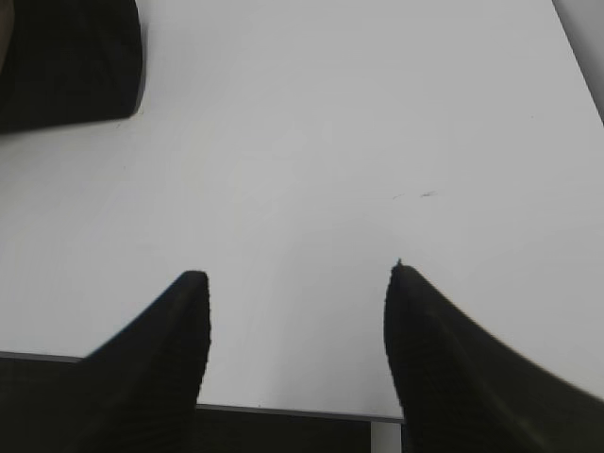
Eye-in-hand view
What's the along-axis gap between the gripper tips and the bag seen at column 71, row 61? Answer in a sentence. The remaining forward travel before the fingers are even with the bag seen at column 71, row 61 is 0.30 m.
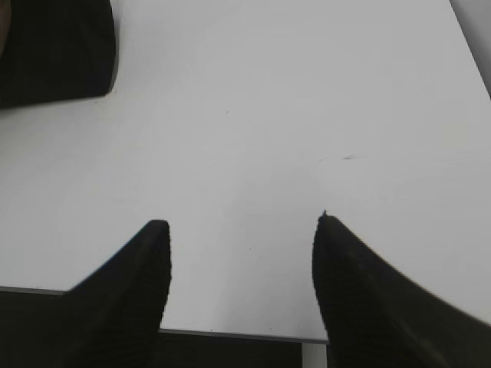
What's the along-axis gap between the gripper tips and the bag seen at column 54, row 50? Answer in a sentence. The remaining forward travel before the fingers are even with the bag seen at column 54, row 50 is 0.30 m.
